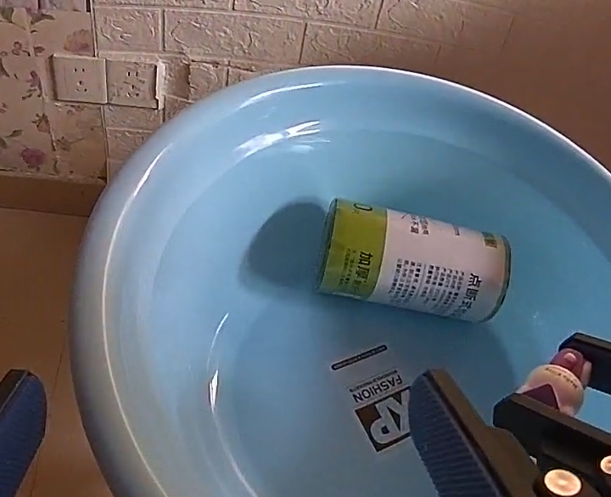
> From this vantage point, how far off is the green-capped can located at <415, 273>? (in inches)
9.5 in.
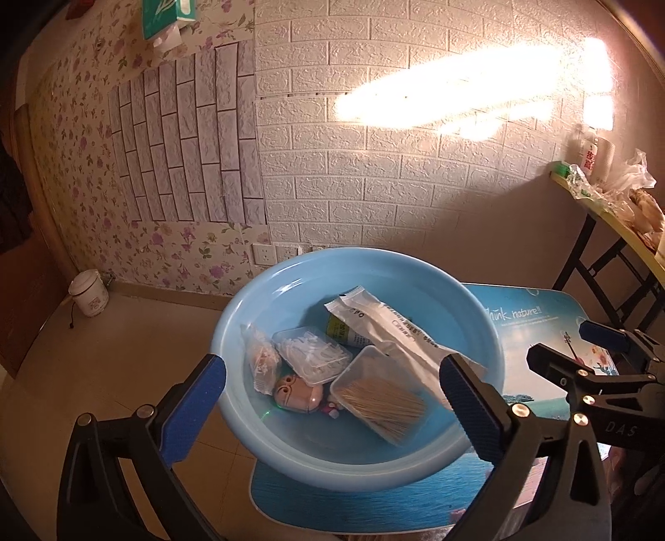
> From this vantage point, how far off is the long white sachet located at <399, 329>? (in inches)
9.6 in.
